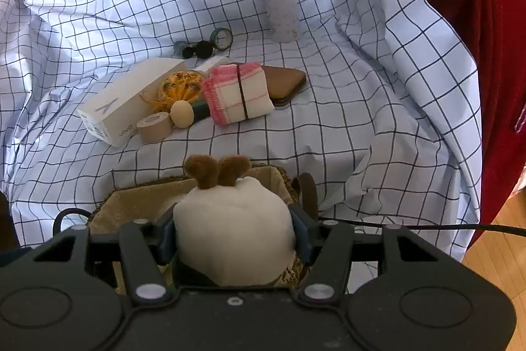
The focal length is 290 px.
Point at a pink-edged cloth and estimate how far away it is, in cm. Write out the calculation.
Location: (232, 101)
Edges: (206, 100), (266, 83)
Size in the image = sqrt((266 - 206)^2 + (100 - 83)^2) = 62 px
Real size ≈ 7.6 cm
Distance from the camera = focal length * real size / size in the image = 290 * 7.6 / 62 = 35.5 cm
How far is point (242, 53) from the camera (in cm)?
54.6
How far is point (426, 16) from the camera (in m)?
0.26
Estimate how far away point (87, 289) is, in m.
0.05
